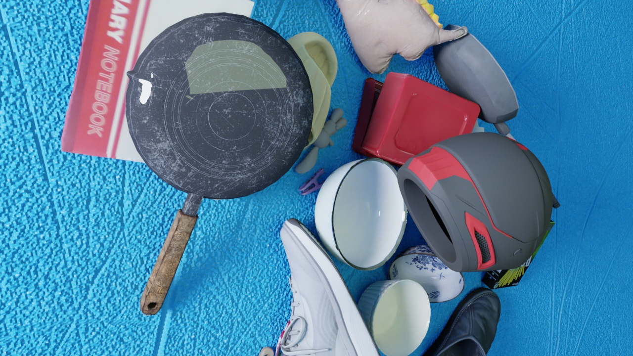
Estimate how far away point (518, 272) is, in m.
0.826
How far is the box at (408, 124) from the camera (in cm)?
68.3
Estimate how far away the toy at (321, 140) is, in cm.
63.7
